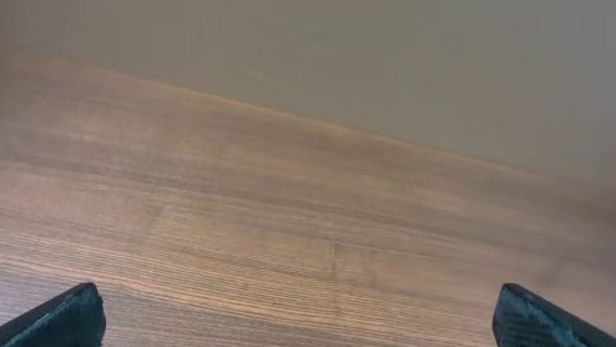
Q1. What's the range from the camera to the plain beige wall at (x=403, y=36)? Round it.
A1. ~55 cm.

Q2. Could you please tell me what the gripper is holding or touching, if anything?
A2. The gripper is open and does not appear to be holding anything.

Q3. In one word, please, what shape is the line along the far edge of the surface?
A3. Straight

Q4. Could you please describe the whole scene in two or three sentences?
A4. A brown surface with a wood-grain pattern fills most of the view, with a plain greyish-beige area behind it. Two dark gripper fingertips show at the lower left and lower right corners. No loose objects are visible on the surface.

